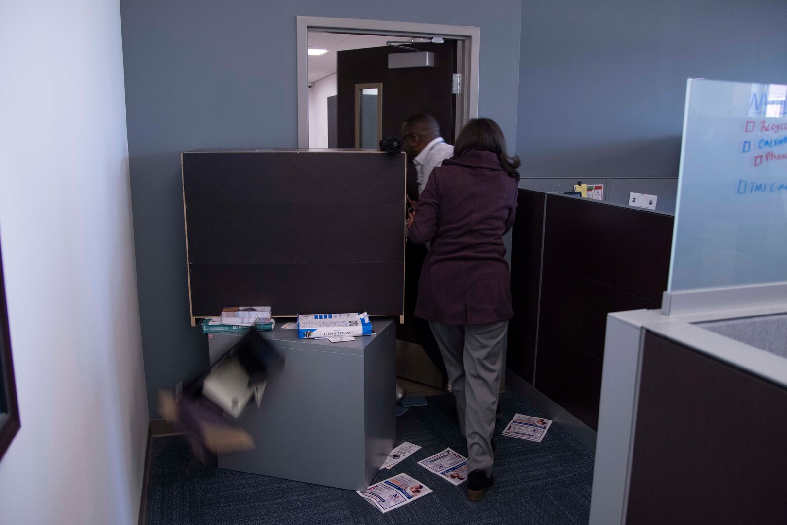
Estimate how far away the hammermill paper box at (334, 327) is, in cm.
231.6
